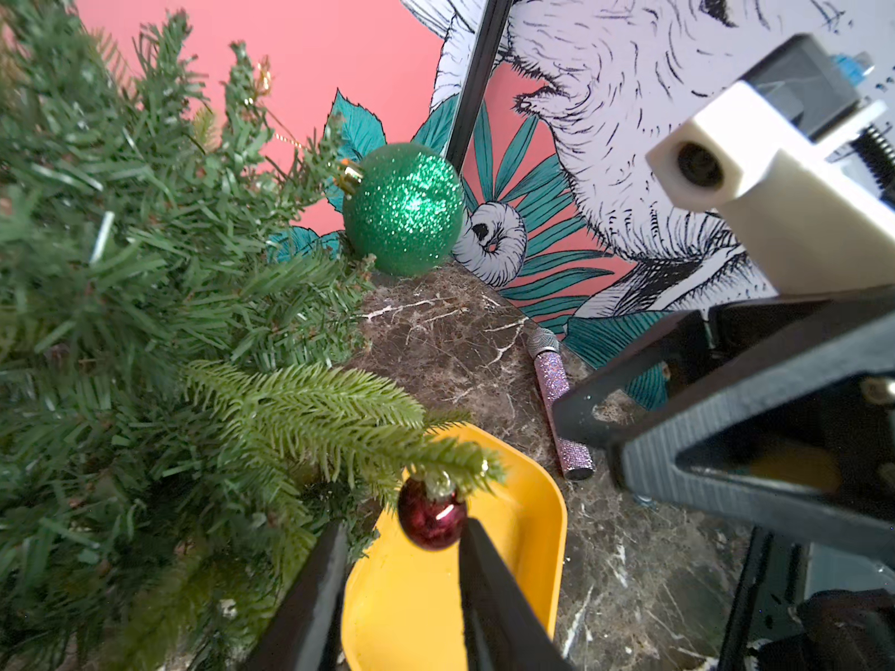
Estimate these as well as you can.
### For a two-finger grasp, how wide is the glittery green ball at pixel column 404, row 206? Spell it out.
five centimetres

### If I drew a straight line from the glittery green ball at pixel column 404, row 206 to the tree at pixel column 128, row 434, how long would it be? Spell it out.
fifteen centimetres

